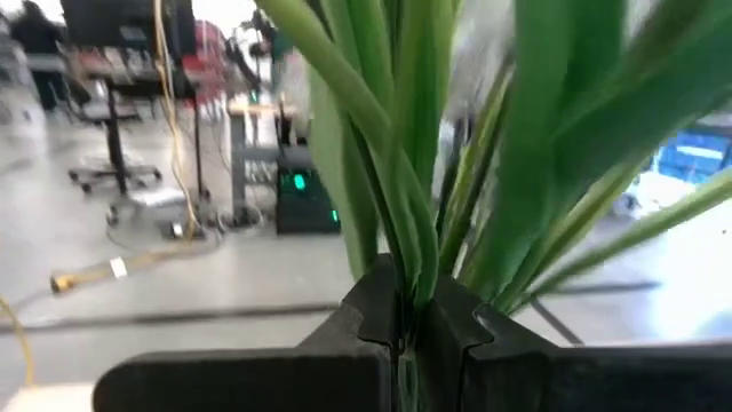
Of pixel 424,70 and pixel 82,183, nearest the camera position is pixel 424,70.
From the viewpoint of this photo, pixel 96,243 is 229 cm away.
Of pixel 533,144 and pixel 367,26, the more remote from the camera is pixel 533,144.
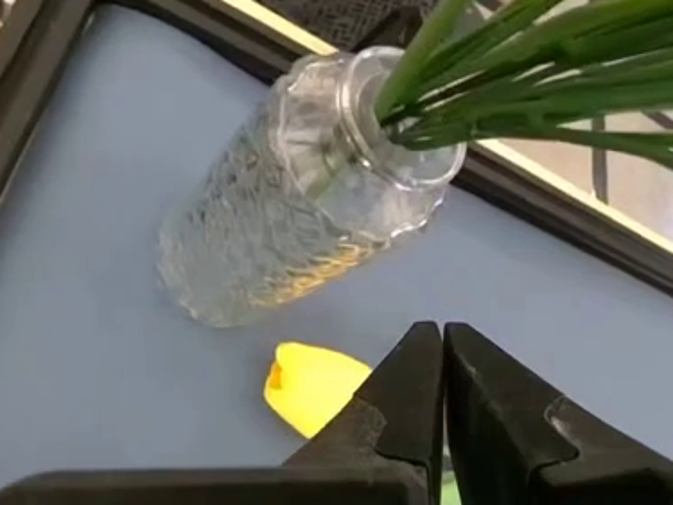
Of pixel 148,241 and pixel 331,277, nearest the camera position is pixel 331,277.
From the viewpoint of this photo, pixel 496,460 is 7 cm away.
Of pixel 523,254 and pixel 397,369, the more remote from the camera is pixel 523,254.
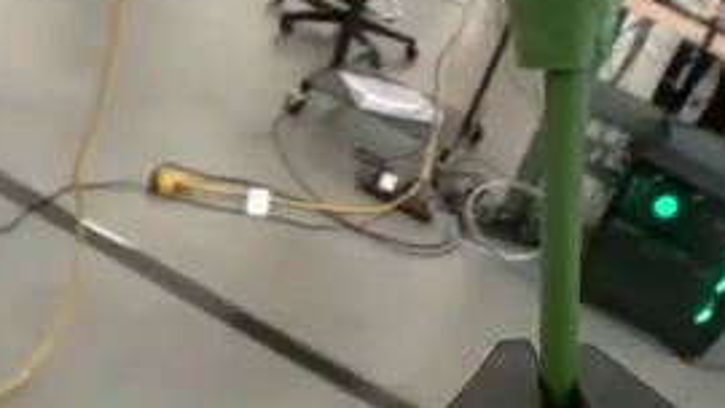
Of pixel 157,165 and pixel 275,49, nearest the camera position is pixel 157,165.
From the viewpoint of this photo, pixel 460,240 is 269 cm away.
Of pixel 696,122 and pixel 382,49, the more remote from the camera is pixel 382,49.
